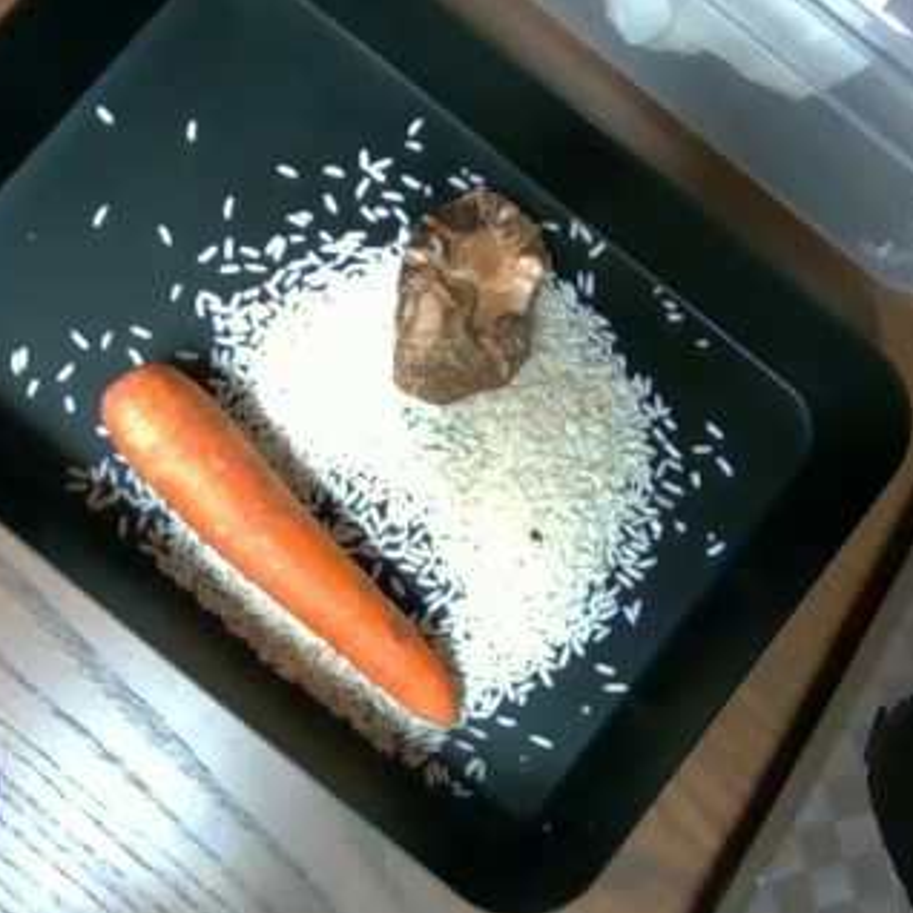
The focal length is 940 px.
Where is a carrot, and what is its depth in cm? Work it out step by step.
Pixel: (182, 443)
Edge pixels: (123, 376), (424, 719)
Apparent span = √((424 − 123)² + (719 − 376)²) = 456 px
Physical span ≈ 12.8 cm
Depth = focal length × physical span ÷ apparent span = 940 × 12.8 ÷ 456 = 26.4 cm
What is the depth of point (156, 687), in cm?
27.8
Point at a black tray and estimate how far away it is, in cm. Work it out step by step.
Pixel: (219, 15)
Edge pixels: (138, 630), (564, 107)
Apparent span = √((564 − 138)² + (630 − 107)²) = 675 px
Physical span ≈ 19.3 cm
Depth = focal length × physical span ÷ apparent span = 940 × 19.3 ÷ 675 = 26.9 cm
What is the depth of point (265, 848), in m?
0.277
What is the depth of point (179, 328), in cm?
28.5
